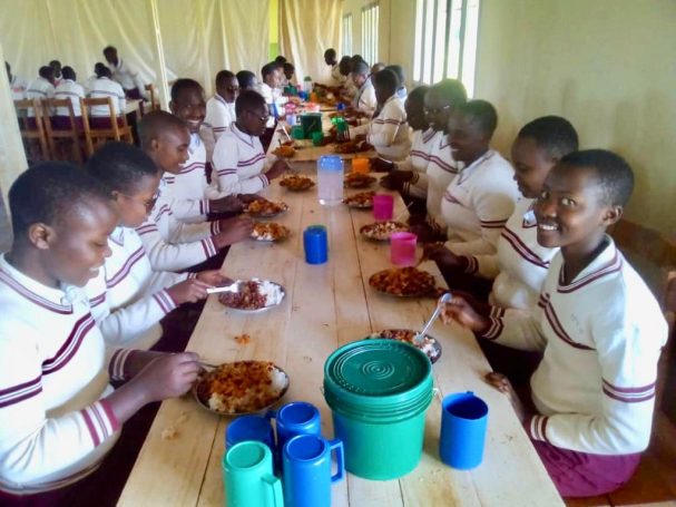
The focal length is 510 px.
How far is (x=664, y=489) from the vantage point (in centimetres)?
133

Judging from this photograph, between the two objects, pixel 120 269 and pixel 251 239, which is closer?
pixel 120 269

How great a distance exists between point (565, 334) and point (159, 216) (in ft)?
5.70

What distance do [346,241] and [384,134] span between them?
2026 mm

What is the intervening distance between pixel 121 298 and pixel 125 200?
33 centimetres

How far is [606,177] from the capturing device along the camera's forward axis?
4.03ft

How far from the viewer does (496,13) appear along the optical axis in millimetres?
3400

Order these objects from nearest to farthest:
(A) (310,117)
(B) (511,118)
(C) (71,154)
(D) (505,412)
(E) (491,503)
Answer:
(E) (491,503), (D) (505,412), (B) (511,118), (A) (310,117), (C) (71,154)

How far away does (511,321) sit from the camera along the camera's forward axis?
4.97 feet

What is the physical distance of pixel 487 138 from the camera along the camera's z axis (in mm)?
2240

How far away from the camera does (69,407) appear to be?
3.94ft

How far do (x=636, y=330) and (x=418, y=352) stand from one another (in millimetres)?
482

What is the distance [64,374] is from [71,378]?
28 millimetres

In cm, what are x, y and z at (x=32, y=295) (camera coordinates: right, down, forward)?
(-66, 9, 110)

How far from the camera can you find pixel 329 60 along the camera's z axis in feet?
32.3

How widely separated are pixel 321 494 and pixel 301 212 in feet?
5.83

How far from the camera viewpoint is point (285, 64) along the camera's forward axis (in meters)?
8.43

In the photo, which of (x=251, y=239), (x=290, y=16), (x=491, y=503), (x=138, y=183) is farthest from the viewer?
(x=290, y=16)

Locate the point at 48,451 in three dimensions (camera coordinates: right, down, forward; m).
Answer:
(-0.57, 0.39, 0.99)

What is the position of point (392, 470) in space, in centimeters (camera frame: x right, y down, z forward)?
(10, 40, 93)

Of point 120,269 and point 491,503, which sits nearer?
point 491,503

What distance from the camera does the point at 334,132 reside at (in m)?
4.31

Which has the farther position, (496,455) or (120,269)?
(120,269)
